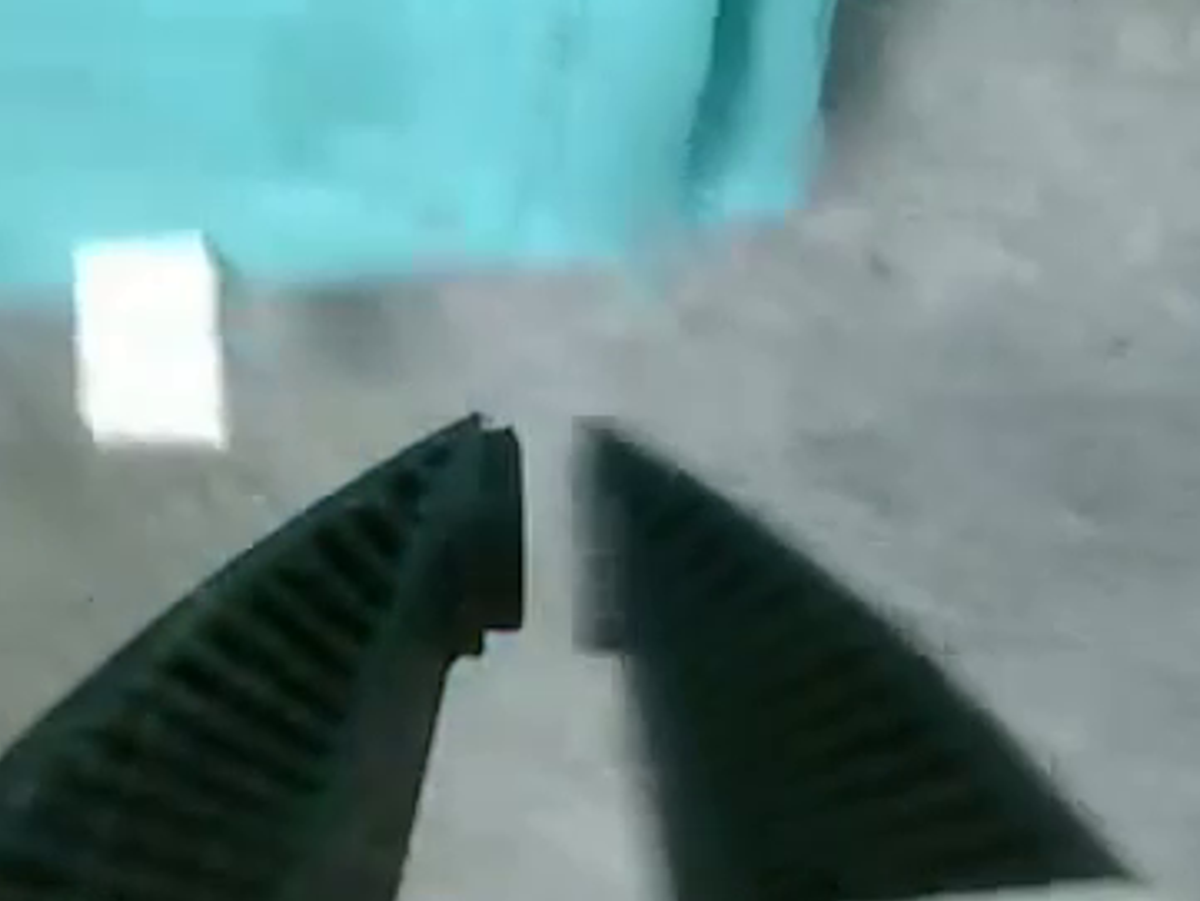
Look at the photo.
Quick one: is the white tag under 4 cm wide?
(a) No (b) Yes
(b) Yes
